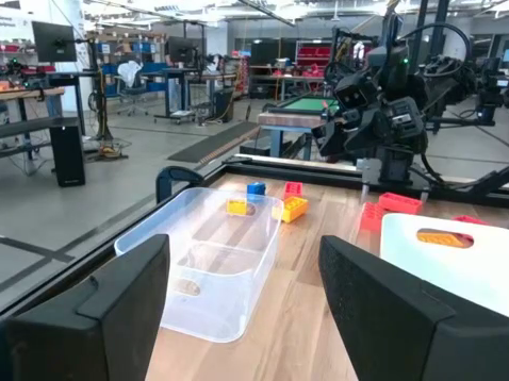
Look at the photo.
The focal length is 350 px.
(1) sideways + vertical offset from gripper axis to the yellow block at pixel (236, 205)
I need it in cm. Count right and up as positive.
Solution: (1.2, -12.5)
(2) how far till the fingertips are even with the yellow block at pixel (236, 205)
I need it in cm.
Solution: 34.8
